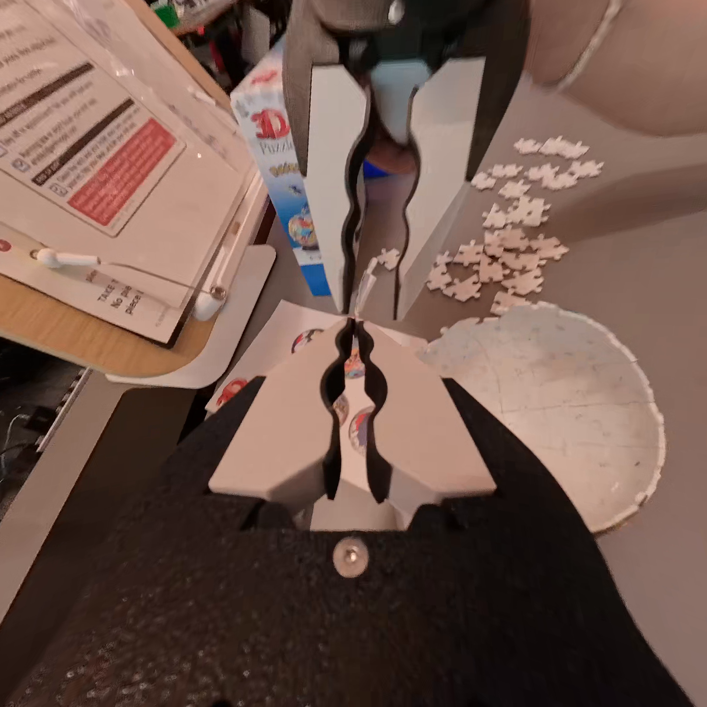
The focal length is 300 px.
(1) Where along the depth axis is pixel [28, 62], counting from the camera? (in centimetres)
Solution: 18.5
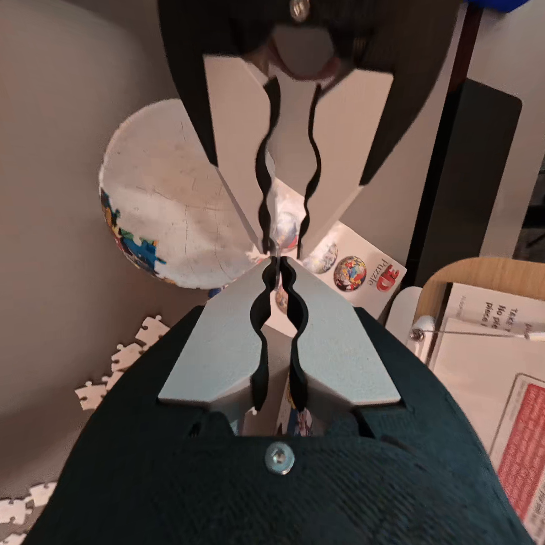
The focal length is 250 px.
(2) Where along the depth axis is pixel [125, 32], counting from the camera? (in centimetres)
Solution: 22.9
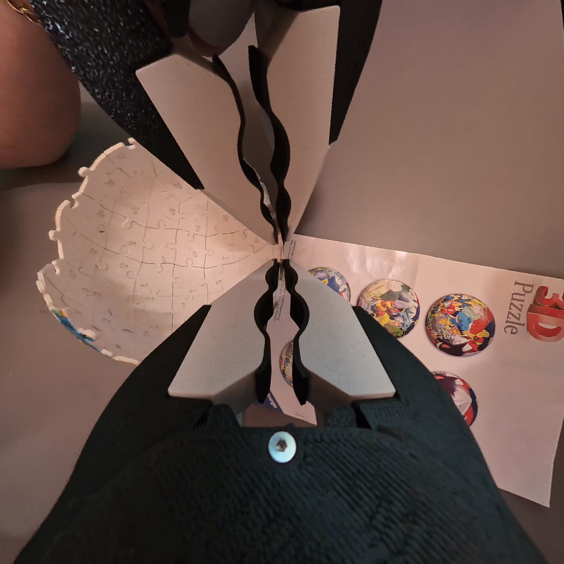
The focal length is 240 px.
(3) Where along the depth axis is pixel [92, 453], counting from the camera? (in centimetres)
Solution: 5.2
